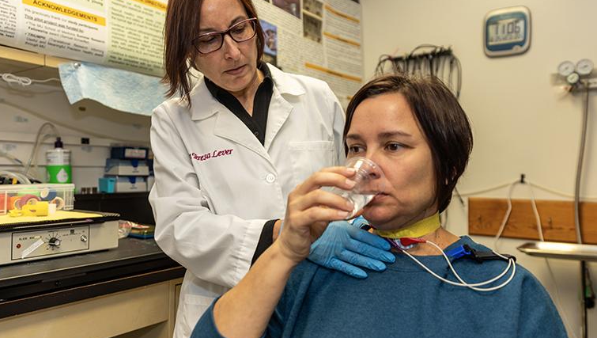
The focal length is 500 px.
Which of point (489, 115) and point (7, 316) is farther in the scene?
point (489, 115)

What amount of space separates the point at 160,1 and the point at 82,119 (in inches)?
24.1

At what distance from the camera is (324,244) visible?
103 cm

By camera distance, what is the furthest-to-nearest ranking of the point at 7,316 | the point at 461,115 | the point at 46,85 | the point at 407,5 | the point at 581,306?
the point at 407,5
the point at 581,306
the point at 46,85
the point at 7,316
the point at 461,115

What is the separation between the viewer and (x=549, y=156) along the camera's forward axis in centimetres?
270

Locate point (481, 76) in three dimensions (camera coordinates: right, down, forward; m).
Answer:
(1.06, -0.54, 2.92)

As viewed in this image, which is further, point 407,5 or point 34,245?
point 407,5

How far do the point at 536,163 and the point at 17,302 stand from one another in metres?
2.51

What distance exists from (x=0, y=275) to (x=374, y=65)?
2.57 m

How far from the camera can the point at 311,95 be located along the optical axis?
160cm

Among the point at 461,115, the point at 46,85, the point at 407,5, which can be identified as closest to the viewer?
the point at 461,115

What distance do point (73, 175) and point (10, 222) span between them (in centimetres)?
71

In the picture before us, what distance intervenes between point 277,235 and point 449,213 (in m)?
2.05

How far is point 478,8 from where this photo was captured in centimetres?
291

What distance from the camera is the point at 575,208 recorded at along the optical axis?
102 inches

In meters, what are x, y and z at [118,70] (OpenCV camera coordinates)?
(-0.70, -0.38, 1.97)

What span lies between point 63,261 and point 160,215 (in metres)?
0.38

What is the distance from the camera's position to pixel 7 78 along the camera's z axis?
186 centimetres

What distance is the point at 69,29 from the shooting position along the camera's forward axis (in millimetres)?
1761

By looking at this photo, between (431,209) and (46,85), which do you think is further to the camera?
(46,85)

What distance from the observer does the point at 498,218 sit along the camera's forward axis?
2843mm

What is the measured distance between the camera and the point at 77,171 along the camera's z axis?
85.2 inches

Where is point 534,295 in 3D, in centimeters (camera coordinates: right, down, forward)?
(44, 23, 93)
